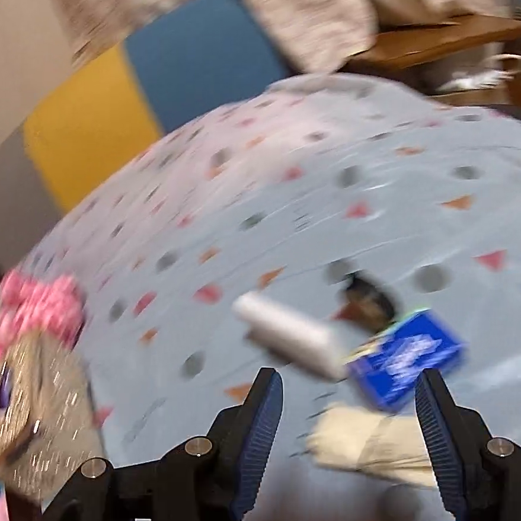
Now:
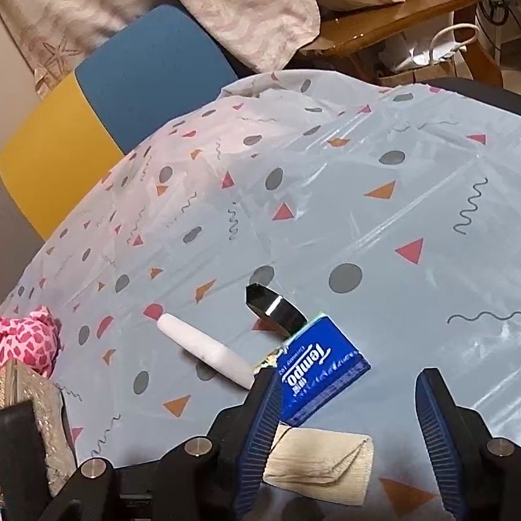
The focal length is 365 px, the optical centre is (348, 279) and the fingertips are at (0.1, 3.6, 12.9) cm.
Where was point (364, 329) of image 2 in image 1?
[461, 325]
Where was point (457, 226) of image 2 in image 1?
out of view
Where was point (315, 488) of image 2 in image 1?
[414, 474]
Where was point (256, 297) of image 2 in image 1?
[358, 285]
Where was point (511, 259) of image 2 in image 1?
out of view
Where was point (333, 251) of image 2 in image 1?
[416, 252]
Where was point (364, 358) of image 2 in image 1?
[468, 351]
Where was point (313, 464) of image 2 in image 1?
[413, 451]
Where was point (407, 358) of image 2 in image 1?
[501, 354]
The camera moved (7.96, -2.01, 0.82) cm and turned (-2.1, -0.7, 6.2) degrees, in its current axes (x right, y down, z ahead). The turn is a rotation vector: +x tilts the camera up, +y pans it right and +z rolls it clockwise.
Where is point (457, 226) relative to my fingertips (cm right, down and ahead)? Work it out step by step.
Same point in image 1: out of view, so can't triangulate
Depth by eye: about 30.3 cm
Right of the camera: about 9.4 cm
Down from the camera: about -4.6 cm
Offset = (right, down, depth) - fingertips = (9.4, -4.6, 30.3) - (0.1, 3.6, 12.9) = (9.3, -8.2, 17.4) cm
Is that point where the fingertips would close? no
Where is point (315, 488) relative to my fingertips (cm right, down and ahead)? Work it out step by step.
Same point in image 1: (414, 474)
Lens distortion: too large to triangulate
Depth by eye: about 20.1 cm
Right of the camera: about -2.1 cm
Down from the camera: about 13.0 cm
Offset = (right, down, depth) - fingertips = (-2.1, 13.0, 20.1) - (0.1, 3.6, 12.9) = (-2.2, 9.4, 7.2) cm
Is that point where the fingertips would close? no
